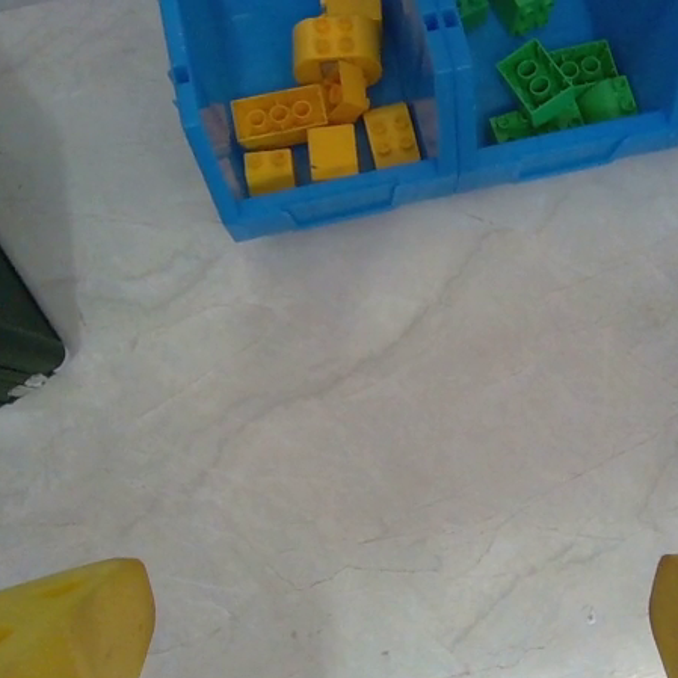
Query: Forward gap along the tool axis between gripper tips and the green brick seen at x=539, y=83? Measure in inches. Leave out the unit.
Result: 14.6
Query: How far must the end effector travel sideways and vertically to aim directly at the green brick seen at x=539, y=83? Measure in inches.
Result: right: 3.9; up: 2.7
